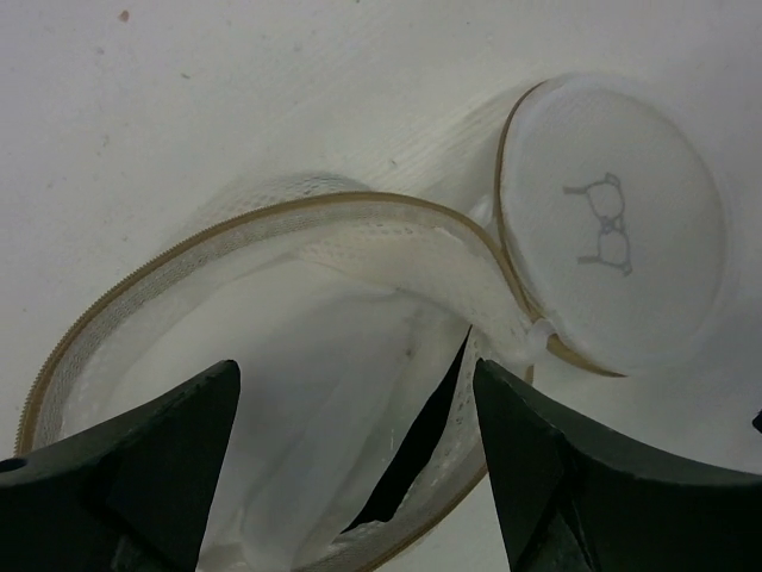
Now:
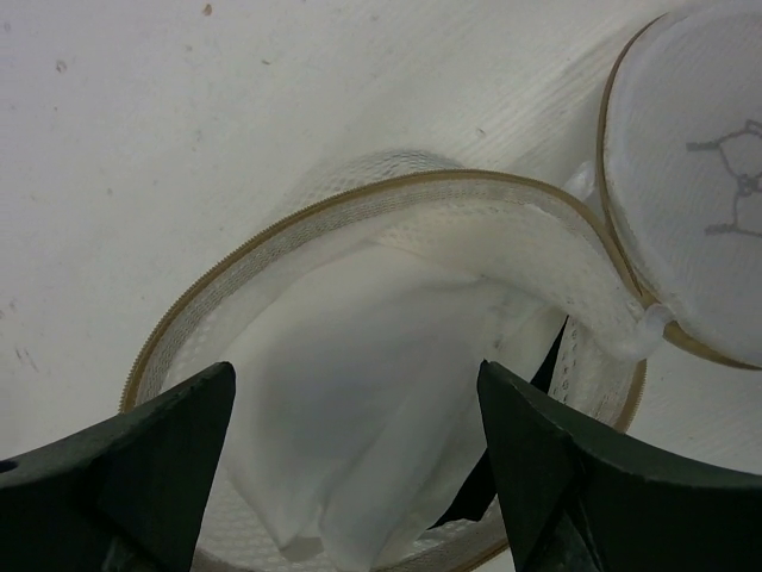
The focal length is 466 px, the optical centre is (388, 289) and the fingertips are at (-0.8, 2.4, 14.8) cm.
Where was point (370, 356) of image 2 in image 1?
[292, 362]
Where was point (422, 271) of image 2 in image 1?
[341, 284]
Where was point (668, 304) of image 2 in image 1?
[550, 319]
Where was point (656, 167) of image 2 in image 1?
[540, 204]
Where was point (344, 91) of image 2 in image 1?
[265, 113]
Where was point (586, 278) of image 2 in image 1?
[487, 293]
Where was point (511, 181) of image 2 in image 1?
[424, 206]
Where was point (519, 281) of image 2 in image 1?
[431, 294]
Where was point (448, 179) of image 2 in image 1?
[369, 200]
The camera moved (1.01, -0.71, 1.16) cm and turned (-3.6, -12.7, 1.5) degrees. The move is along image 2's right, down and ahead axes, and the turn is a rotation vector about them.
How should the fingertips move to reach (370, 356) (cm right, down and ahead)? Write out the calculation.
Same point in image 1: (292, 362)
Lens distortion: small
Corrected for the turn = (292, 362) rotated by (3.6, 12.7, -1.5) degrees = (398, 332)
Parallax in x = 398 − 370 = 28 px
Pixels from centre = 398 − 388 = 10 px
Depth = (focal length × move right − pixels from centre × move ahead) ÷ parallax = (466 × 1.01 − 10 × 1.16) ÷ 28 = (470.66 − 11.6) ÷ 28 = 459.06 ÷ 28 = 16.4 cm
Right of the camera = (x − centre x) × depth ÷ focal length = (370 − 388) × 16.4 ÷ 466 = -0.6 cm
Down from the camera = (y − centre y) × depth ÷ focal length = (356 − 289) × 16.4 ÷ 466 = 2.4 cm
Offset = (right, down, depth) − fingertips = (-0.6, 2.4, 16.4) − (-0.8, 2.4, 14.8) = (0.2, 0.0, 1.6) cm
Would the fingertips close on that exact spot? maybe
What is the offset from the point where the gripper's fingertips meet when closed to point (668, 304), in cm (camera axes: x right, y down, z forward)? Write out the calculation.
Same point in image 1: (550, 319)
Lens distortion: small
Corrected for the turn = (550, 319) rotated by (3.6, 12.7, -1.5) degrees = (678, 285)
Parallax in y = 285 − 304 = -19 px
Pixels from centre = 285 − 289 = -4 px
Depth = (focal length × move down − pixels from centre × move ahead) ÷ parallax = (466 × (-0.71) − (-4) × 1.16) ÷ (-19) = (-330.86 − (-4.64)) ÷ (-19) = -326.22 ÷ (-19) = 17.2 cm
Right of the camera ≈ 10.5 cm
Down from the camera ≈ 0.5 cm
Offset = (right, down, depth) − fingertips = (10.5, 0.5, 17.2) − (-0.8, 2.4, 14.8) = (11.3, -1.9, 2.4) cm
Would the fingertips close on that exact spot? no
